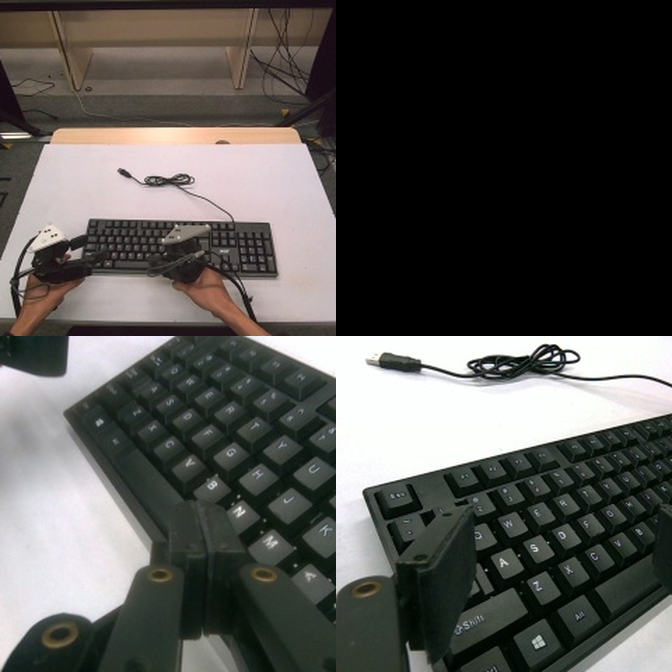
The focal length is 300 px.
In this photo, does pixel (581, 541) lie less than 400 mm from the point the shot was taken from?
yep
In this photo, does the keyboard at (609, 497) lie less than 350 mm from the point the shot was taken from?
yep
In this photo, does pixel (475, 455) lie less than 300 mm from the point the shot was taken from?
yep
In this photo, does pixel (376, 616) lie less than 30 mm from the point the shot was taken from?
nope
In this photo, does pixel (623, 443) lie less than 510 mm from the point the shot was taken from?
yep
In this photo, does pixel (531, 594) lie less than 220 mm from the point the shot was taken from?
yep
Estimate depth: pixel (502, 607).
135 mm
